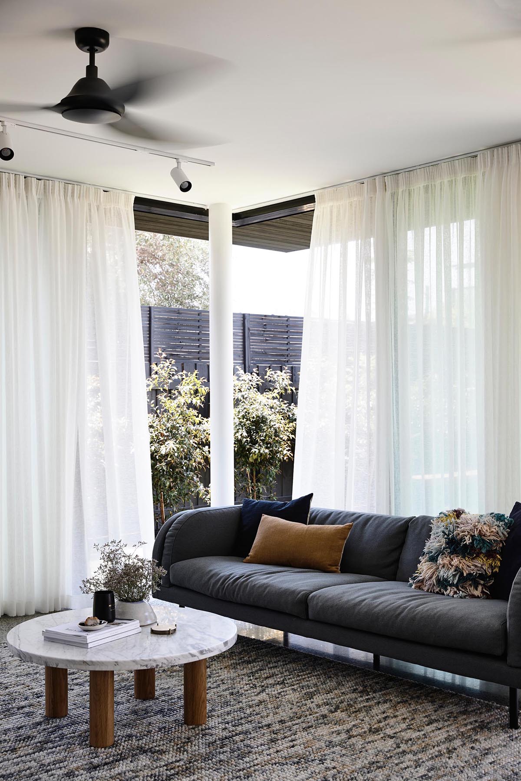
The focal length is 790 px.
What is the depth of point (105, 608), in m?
3.197
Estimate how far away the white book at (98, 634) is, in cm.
306.6
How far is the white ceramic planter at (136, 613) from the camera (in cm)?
330.5
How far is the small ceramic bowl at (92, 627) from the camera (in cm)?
304.9
